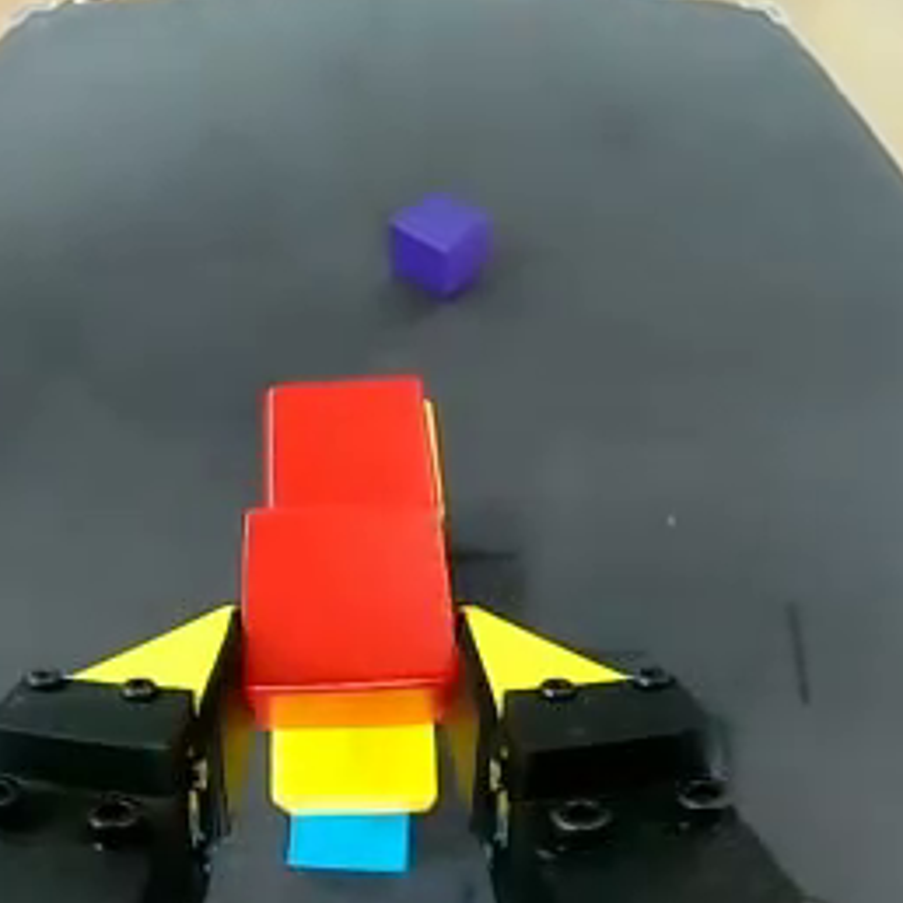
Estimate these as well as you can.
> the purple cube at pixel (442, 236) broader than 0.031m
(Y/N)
Y
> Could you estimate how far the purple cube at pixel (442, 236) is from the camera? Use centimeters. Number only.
30.4
